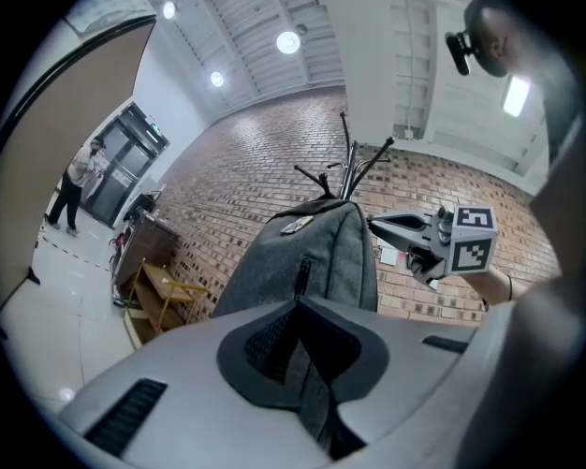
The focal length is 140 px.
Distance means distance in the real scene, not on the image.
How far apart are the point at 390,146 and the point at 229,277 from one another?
177.3 centimetres

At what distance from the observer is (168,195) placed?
2.07 metres

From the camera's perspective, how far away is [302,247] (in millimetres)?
202

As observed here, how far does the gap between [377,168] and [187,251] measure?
186.8 cm

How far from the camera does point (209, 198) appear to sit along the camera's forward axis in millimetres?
1477

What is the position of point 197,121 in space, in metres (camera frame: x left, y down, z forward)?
(2.968, -3.462, 3.131)

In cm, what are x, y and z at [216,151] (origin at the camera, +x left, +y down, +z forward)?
(137.0, -148.4, 213.0)

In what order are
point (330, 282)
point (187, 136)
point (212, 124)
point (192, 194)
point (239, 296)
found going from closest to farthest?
point (330, 282) < point (239, 296) < point (192, 194) < point (187, 136) < point (212, 124)

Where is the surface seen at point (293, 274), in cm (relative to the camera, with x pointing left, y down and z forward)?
(-0.1, 5.4, 18.5)

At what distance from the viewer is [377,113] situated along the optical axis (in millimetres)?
847

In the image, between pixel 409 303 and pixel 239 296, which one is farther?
pixel 409 303

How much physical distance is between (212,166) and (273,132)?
3.435ft

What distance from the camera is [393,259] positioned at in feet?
2.21

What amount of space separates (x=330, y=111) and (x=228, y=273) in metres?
2.44

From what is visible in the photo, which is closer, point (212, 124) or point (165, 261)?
point (165, 261)

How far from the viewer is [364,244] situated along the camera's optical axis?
18.4 centimetres

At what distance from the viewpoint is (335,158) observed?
1.15 m

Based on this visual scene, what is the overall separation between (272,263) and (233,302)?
0.289 ft

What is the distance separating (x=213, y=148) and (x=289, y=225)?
3.00 meters

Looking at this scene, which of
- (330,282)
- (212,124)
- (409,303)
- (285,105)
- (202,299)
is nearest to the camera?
(330,282)

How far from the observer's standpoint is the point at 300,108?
2.00 metres

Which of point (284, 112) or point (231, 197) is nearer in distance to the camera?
point (231, 197)

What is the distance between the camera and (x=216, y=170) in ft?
5.73
